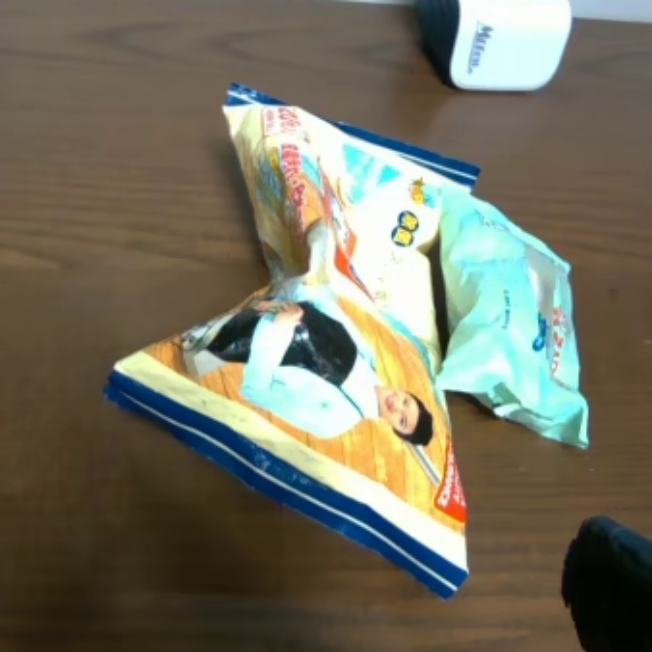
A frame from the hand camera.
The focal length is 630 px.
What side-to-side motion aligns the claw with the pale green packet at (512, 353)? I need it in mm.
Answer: right by 99
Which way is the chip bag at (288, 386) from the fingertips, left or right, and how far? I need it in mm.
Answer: right by 9
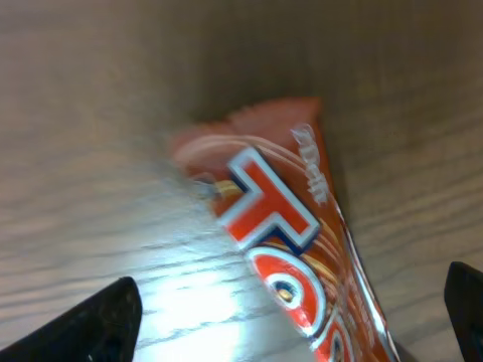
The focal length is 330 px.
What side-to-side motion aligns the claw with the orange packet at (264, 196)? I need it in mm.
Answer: left by 6
